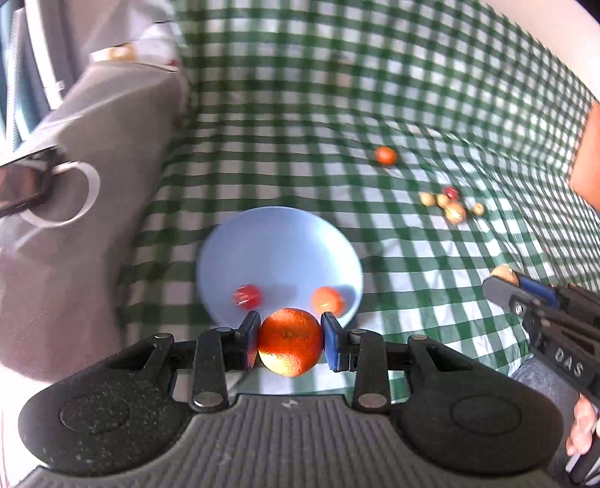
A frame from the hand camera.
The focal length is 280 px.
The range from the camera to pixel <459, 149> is 0.572 m.
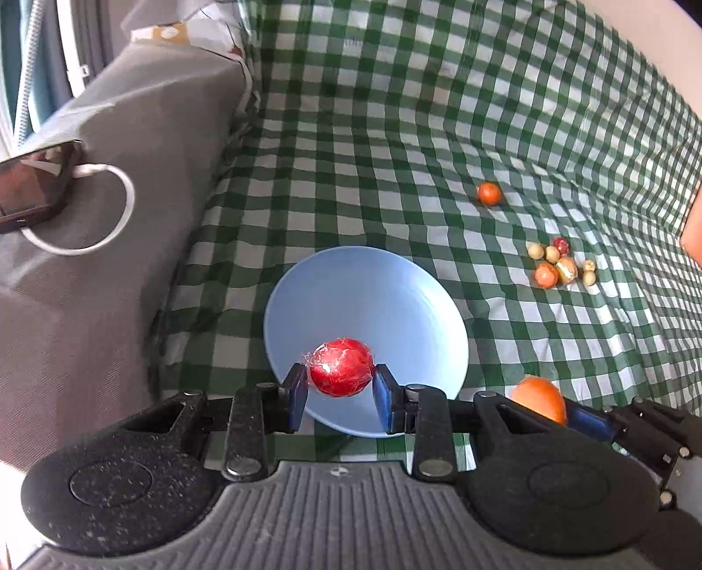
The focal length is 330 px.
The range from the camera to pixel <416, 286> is 0.339 m.
